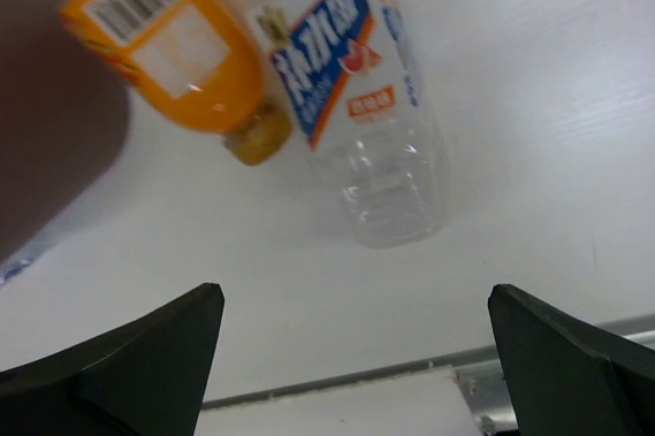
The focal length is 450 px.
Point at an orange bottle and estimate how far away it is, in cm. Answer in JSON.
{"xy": [145, 15], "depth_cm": 19.5}
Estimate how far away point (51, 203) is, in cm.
24.1
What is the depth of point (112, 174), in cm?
32.4
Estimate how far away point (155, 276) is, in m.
0.375
